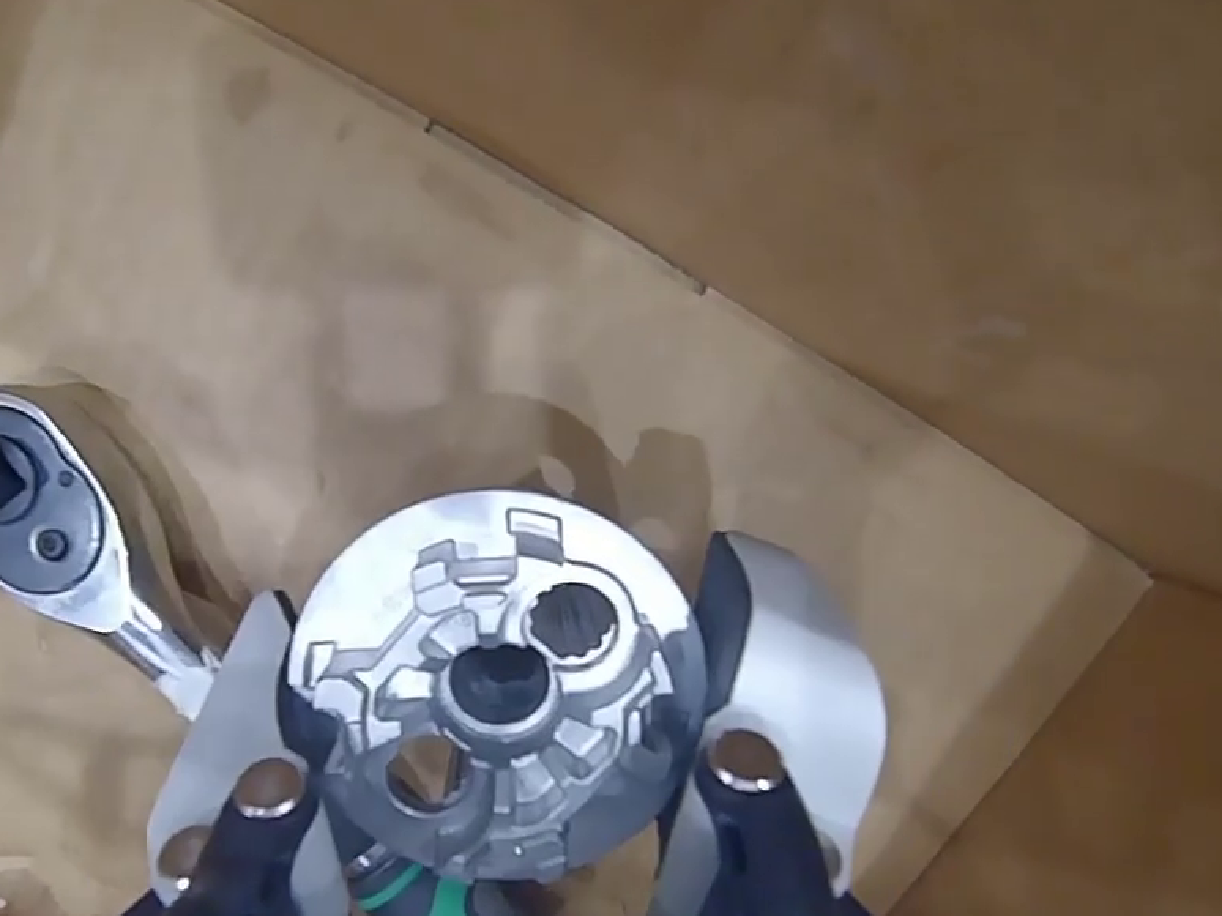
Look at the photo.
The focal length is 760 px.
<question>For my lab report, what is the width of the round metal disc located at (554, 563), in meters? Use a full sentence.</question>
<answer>For the round metal disc located at (554, 563), the width is 0.052 meters.</answer>
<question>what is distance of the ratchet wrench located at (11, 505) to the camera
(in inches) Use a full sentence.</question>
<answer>In camera coordinates, the ratchet wrench located at (11, 505) has a depth of 5.2 inches.</answer>
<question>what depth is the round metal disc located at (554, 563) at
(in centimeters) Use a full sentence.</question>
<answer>The distance between the lens and the round metal disc located at (554, 563) is 9.9 centimeters.</answer>
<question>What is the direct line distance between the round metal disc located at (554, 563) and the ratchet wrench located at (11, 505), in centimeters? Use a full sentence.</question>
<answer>The real-world distance between the round metal disc located at (554, 563) and the ratchet wrench located at (11, 505) is approximately 10.0 centimeters.</answer>
